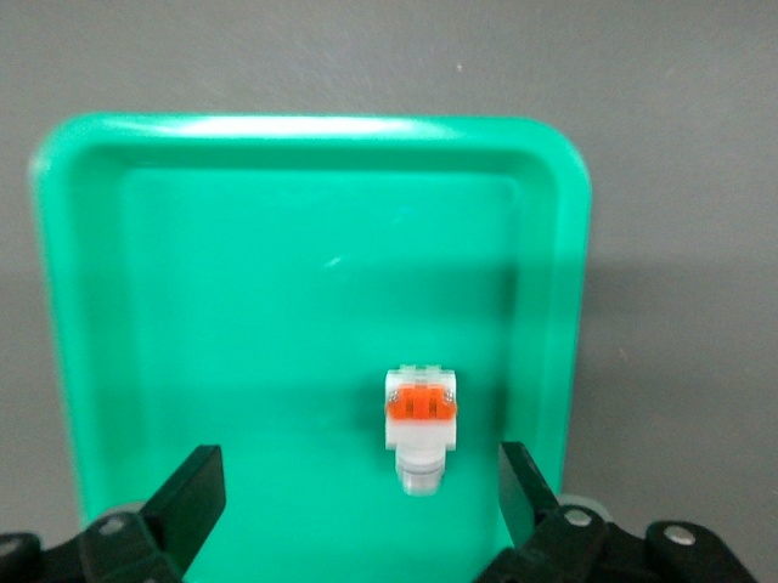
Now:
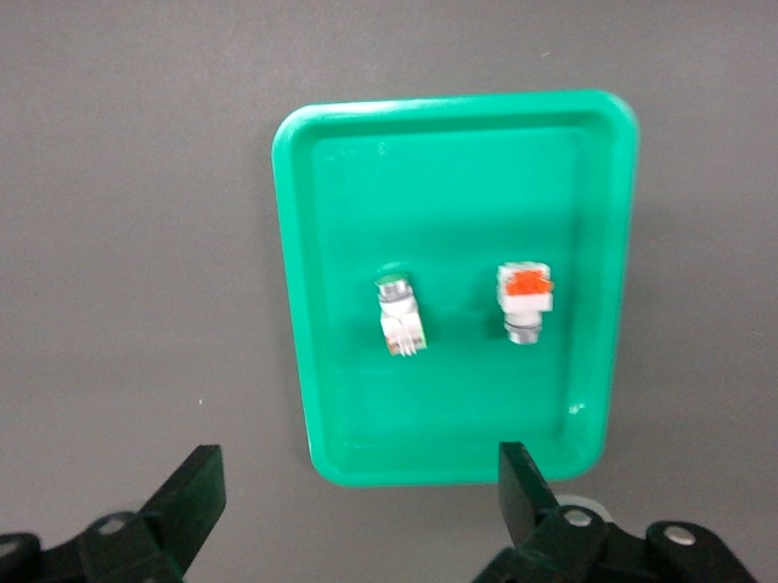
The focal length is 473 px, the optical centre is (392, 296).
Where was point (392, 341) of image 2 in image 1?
hidden
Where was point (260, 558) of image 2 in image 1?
out of view
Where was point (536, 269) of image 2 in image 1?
[438, 383]
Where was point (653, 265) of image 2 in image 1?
[622, 382]
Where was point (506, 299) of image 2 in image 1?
[392, 424]
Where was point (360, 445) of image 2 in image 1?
out of view
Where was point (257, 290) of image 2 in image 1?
[44, 378]
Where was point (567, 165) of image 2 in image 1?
[492, 229]
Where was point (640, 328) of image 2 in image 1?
[602, 472]
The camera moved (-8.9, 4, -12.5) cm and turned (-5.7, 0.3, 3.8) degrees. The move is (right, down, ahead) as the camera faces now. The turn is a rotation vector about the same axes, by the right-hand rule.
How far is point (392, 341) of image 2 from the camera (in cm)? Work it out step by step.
In image 1: hidden, so can't triangulate
Depth ≈ 37.9 cm
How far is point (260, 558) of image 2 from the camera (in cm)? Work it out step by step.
In image 1: out of view, so can't triangulate
Depth ≈ 50.4 cm
